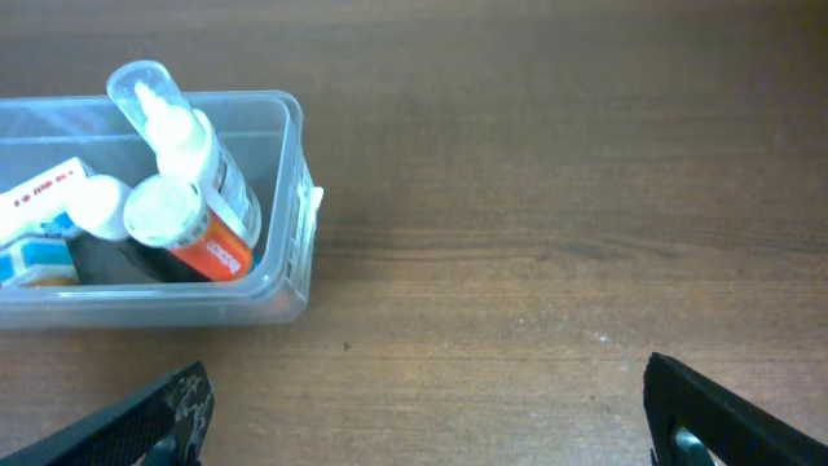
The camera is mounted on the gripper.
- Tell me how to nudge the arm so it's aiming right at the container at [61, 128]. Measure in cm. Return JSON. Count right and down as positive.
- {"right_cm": -23.9, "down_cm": -1.7}
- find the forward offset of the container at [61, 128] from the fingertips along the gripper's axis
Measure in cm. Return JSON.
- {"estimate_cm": 21.3}
